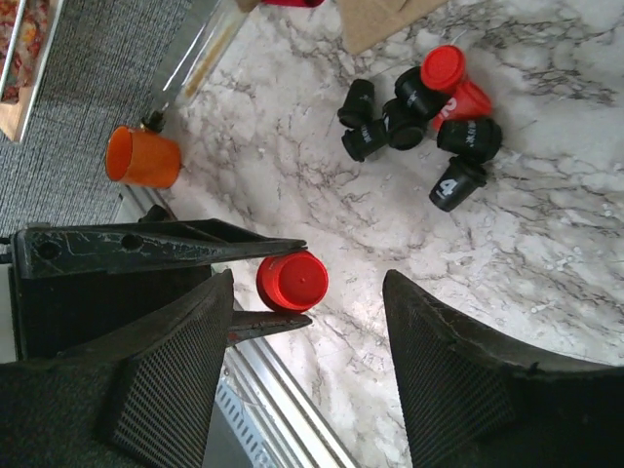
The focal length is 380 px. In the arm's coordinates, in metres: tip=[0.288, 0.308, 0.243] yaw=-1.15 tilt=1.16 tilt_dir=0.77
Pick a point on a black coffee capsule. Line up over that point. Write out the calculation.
Black coffee capsule: pixel (464, 175)
Spot straight below the gripper: (472, 291)
Offset right in the image ≈ 0.010 m (measured parallel to the ground, though from here the point appears left of the landing spot)
Offset up in the image ≈ 0.091 m
Image right, in the arm's axes = (cos(yaw), sin(yaw)) = (cos(-1.15), sin(-1.15)) = (0.408, -0.913)
Image up, in the arm's axes = (-sin(yaw), cos(yaw)) = (0.913, 0.408)
Move = offset right × image right + offset up × image up = 0.010 × (0.408, -0.913) + 0.091 × (0.913, 0.408) = (0.087, 0.028) m
Target = tip + move = (0.288, 0.308) + (0.087, 0.028) = (0.375, 0.336) m
Length of the move = √(0.087² + 0.028²) = 0.091 m
Lined up already (within 0.02 m)? 0.091 ≥ 0.02, so no
